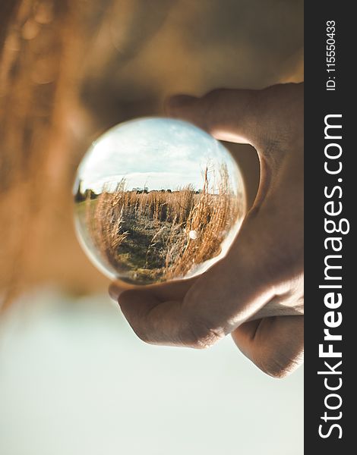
would the crystal ball near <157, 201> be more than 4 inches across
Write 1 for yes and 0 for no. Answer: 0
